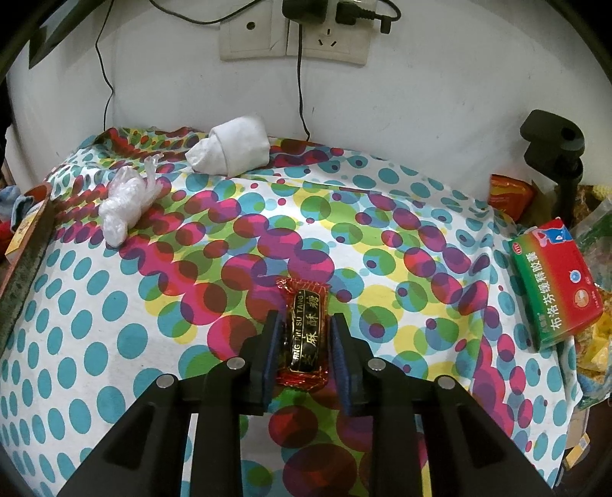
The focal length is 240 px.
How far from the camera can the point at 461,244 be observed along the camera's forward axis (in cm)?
18.1

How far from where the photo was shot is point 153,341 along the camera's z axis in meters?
0.11

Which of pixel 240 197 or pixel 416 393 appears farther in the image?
pixel 240 197

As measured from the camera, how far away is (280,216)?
0.18 meters

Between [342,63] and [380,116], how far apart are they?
0.239ft

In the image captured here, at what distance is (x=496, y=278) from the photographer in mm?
160

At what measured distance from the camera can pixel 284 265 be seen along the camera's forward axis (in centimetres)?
15.4

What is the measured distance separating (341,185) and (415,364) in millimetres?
167

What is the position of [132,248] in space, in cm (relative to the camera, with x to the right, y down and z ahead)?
(-13.9, -0.9, 15.3)

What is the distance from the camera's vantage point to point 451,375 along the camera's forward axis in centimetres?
10.1

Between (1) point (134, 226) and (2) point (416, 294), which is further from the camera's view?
(1) point (134, 226)

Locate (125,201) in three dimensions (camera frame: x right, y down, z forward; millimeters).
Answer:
(-143, -46, 142)

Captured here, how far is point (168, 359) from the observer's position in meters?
0.11

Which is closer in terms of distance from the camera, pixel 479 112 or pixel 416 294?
pixel 416 294

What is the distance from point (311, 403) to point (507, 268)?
21.6 cm

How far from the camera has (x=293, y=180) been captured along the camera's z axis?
21.3cm

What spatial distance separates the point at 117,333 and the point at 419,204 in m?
0.28
